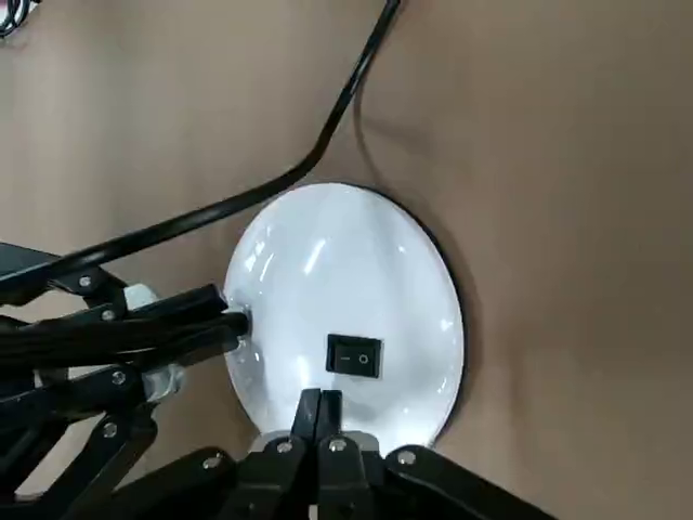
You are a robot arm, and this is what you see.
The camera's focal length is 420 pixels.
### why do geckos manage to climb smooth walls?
their toe pads are covered in tiny hairs that cling to surfaces.

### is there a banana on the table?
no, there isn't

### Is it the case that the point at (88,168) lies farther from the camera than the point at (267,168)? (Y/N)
Y.

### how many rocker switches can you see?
just one

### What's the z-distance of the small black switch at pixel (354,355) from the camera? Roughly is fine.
18 cm.

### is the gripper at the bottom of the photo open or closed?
it's closed

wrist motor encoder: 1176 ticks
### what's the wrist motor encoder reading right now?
1176 ticks

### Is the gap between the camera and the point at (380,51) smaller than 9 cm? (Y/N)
N.

